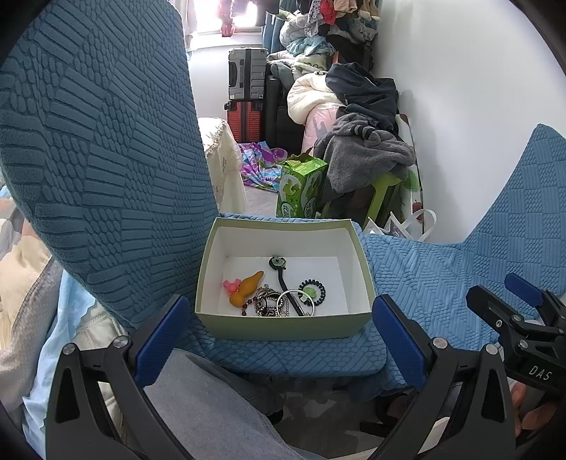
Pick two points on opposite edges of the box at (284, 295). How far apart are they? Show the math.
True span ≈ 19.1 cm
Edges: (284, 339), (286, 222)
Span in the image = √((286 - 284)² + (339 - 222)²) = 117 px
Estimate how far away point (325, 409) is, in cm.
53.2
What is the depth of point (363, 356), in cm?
30.7
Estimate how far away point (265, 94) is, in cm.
127.3
